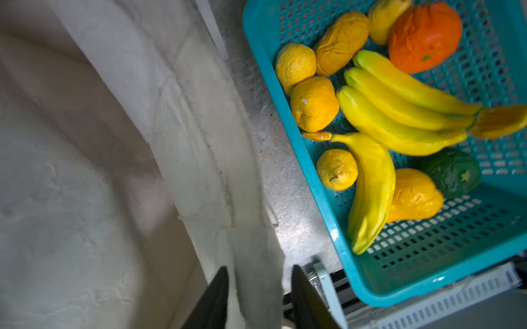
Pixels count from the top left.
Operator: Determine the lateral and vertical displacement of the end effector required to align it with the yellow fruit at pixel (313, 99) in the gripper's own frame. Measure in metres. Answer in a sentence.
Robot: Shift it 0.072m right and 0.056m up.
Operator: Is the orange toy fruit at pixel (427, 30) left or right of the gripper, and by how much (metres)? Tell me briefly.
Robot: Something like 0.192m right.
Operator: In the approach direction, what's the distance between the fingertips and the orange toy fruit at pixel (427, 30) (metres)? Tell me briefly.
Robot: 0.188m along the approach axis.
Operator: In the wrist-mounted camera's frame, is an up or a down shift needed to point at the orange toy fruit at pixel (427, 30)? Answer in a sentence.
Robot: Nudge it up.
Operator: What is the forward (approach-axis) distance from the jaw tips to the yellow fruit at pixel (313, 99) (metres)? Tell me briefly.
Robot: 0.186m along the approach axis.
